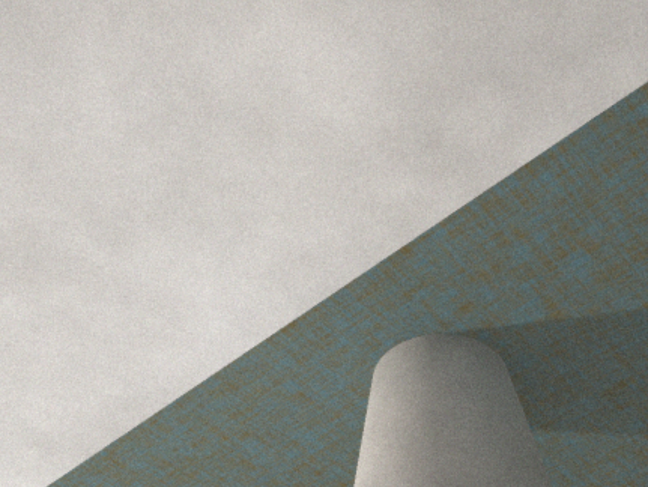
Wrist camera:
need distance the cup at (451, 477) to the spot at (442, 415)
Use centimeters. 2.4 cm.
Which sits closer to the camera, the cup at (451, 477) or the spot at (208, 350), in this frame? The cup at (451, 477).
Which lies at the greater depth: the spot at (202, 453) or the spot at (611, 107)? The spot at (202, 453).
